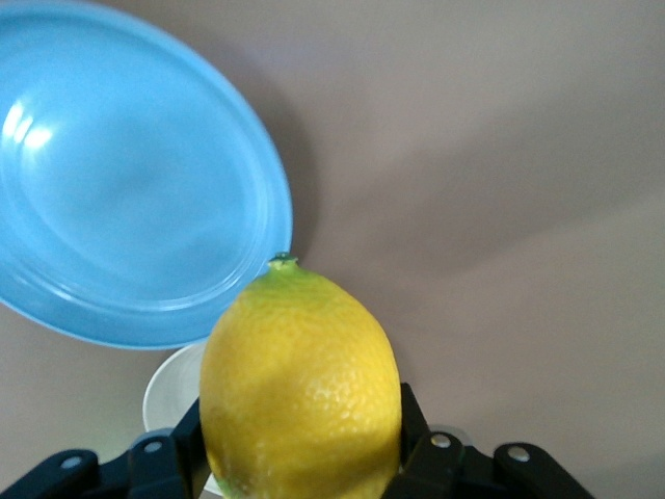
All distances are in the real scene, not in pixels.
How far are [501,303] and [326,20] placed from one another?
211mm

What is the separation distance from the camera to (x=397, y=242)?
0.257 metres

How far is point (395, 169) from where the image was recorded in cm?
23.0

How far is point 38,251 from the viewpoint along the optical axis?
10.03 inches

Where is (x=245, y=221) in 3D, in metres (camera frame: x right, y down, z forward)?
(-0.053, -0.017, 0.238)

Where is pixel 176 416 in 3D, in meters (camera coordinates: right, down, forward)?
(-0.137, 0.142, 0.344)

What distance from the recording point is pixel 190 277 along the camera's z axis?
26.2cm

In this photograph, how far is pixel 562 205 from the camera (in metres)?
0.240

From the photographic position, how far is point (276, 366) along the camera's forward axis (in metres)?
0.109

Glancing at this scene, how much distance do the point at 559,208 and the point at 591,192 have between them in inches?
0.75

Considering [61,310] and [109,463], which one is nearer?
[109,463]

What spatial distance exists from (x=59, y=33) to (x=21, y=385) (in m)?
0.293

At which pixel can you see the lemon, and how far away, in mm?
(301,385), 107 mm

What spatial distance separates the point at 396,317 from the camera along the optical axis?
29.1 cm

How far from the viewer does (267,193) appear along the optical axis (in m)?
0.230

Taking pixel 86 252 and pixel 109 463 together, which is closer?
pixel 109 463

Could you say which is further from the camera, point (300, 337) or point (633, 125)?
point (633, 125)

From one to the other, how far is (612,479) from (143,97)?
1.639 ft
